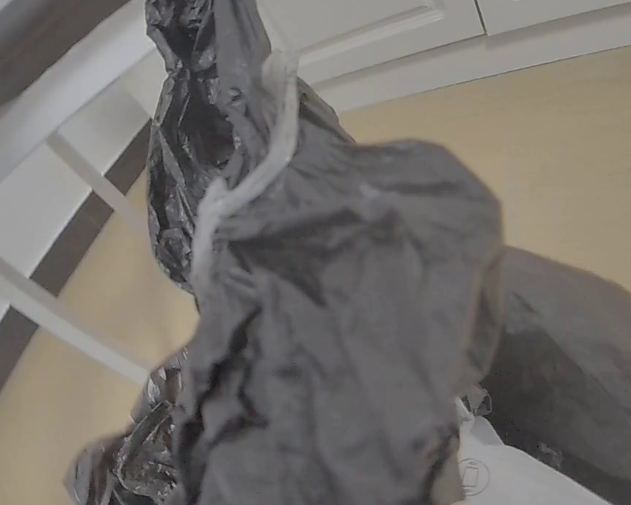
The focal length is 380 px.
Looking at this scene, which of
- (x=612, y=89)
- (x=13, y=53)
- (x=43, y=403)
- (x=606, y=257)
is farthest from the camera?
(x=43, y=403)

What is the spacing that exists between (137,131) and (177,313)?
733 mm

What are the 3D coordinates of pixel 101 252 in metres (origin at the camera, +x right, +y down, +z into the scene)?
(-0.550, 0.016, 0.896)

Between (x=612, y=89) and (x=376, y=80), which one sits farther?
(x=376, y=80)

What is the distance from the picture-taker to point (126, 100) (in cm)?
102.7

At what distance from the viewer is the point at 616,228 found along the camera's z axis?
13.51 inches

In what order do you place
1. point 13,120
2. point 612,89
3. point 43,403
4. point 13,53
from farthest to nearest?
point 43,403
point 612,89
point 13,120
point 13,53

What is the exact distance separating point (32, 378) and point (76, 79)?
0.780 metres

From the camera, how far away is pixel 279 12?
0.560 meters

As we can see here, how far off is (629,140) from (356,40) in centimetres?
44.4

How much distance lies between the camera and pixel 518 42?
19.81 inches

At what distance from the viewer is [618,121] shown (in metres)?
0.399

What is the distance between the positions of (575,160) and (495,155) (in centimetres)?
10.8

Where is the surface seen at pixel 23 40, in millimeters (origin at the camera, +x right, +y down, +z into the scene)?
(-207, -140, 191)

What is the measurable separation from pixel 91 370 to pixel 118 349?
0.284 metres

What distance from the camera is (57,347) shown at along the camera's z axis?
2.427ft

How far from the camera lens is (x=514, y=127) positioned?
48.8 cm

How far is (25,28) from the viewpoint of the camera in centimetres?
18.8

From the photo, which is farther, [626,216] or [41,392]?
[41,392]

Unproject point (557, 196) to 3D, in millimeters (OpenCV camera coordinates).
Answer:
(286, -56, 402)

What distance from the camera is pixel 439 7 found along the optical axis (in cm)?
48.4

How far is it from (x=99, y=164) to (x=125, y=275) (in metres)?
0.415

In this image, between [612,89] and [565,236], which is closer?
[565,236]
